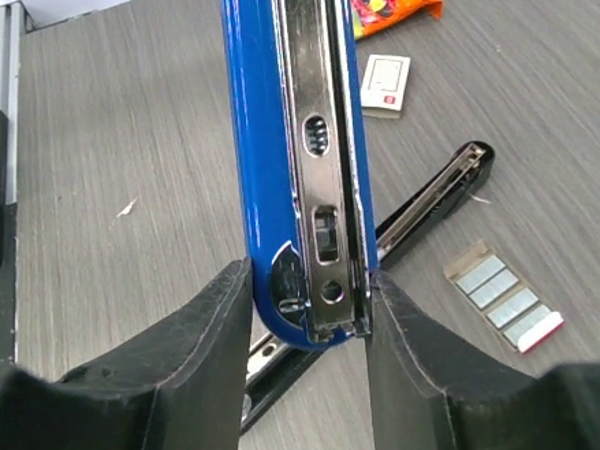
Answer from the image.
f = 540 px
distance camera to the spot at <187, 401> (centimeters) ... 8
the spot at <372, 29> camera distance (centimeters) ... 53
the spot at <375, 7> distance to camera (centimeters) ... 53
the spot at <129, 330> distance from viewpoint (centimeters) ... 40
camera range to the spot at <320, 434> (centimeters) ... 34
distance from camera to the spot at <547, 69> (centimeters) ... 48
distance camera to the spot at <356, 437> (centimeters) ... 34
